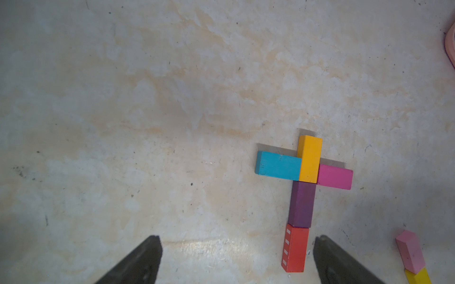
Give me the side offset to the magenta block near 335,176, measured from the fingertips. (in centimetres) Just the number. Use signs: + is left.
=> -14.9
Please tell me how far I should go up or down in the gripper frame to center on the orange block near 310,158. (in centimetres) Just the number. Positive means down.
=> 2.3
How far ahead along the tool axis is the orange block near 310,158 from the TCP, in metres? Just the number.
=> 0.127
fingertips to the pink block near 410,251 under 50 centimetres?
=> yes
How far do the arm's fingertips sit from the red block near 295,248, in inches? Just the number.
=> 6.5
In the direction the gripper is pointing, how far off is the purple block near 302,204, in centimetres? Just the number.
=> 10.0
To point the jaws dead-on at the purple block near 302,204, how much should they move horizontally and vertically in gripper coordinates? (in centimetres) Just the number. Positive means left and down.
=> [-9.6, 7.4]
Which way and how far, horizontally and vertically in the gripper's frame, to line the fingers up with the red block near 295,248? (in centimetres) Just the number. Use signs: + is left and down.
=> [-8.5, 12.1]
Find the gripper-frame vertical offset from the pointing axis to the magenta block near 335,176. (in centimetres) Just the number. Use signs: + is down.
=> 4.9
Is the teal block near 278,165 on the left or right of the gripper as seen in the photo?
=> right
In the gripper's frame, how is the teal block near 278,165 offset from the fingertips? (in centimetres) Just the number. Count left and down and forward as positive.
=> [-6.0, 2.5, 11.5]
